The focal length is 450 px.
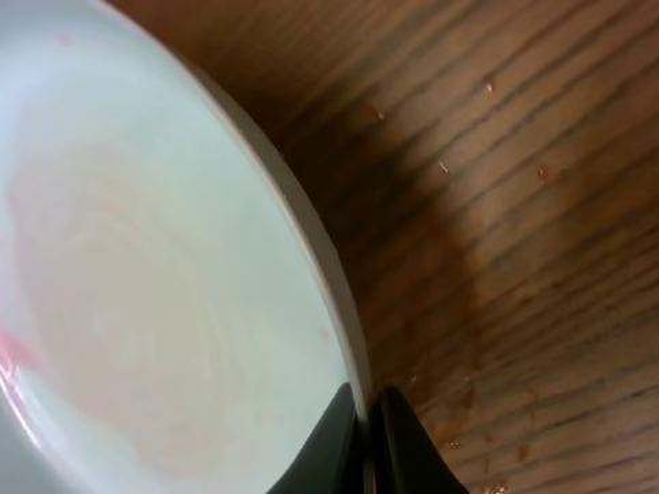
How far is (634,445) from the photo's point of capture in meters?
0.134

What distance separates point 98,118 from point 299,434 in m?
0.112

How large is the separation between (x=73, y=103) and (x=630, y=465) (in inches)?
8.25

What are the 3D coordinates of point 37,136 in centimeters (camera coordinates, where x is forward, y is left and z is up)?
(15.5, 9.6, 3.7)

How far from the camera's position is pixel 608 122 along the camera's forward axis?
0.122 m

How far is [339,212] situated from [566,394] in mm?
99

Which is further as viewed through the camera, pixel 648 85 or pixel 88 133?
pixel 88 133

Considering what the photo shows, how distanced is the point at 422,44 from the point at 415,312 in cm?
9.0

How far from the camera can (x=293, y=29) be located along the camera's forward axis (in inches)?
6.17

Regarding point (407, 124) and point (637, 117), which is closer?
point (637, 117)

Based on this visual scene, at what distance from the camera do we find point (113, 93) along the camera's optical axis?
132 mm

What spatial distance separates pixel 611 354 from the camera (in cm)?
13.2

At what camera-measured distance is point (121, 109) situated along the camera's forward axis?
0.133 m

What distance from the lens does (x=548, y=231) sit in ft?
0.439

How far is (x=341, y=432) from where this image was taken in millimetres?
71

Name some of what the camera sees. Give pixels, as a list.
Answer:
- plate (125,275)

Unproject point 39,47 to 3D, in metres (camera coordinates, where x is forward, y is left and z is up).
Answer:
(0.135, 0.083, 0.058)

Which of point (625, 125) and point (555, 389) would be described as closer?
point (625, 125)
